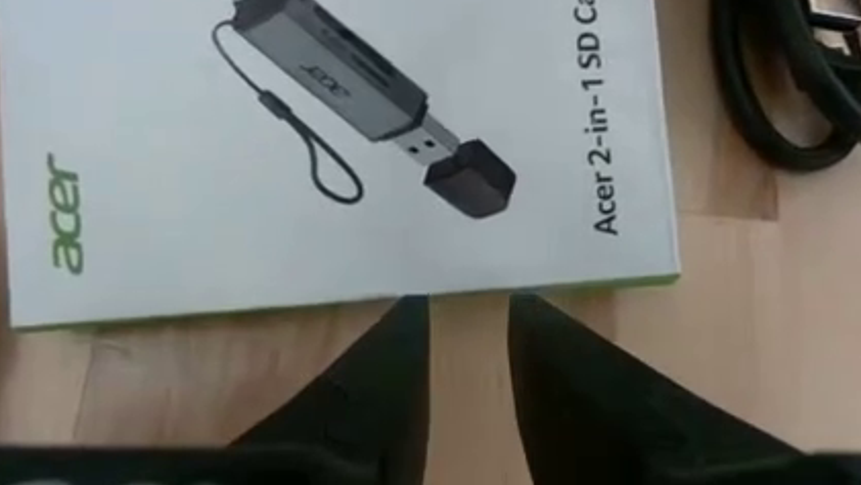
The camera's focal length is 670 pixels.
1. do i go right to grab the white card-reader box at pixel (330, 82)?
no
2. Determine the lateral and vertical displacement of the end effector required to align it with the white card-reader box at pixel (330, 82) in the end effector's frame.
0.023 metres to the left and 0.038 metres up
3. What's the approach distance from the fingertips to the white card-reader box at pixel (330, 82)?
0.008 metres
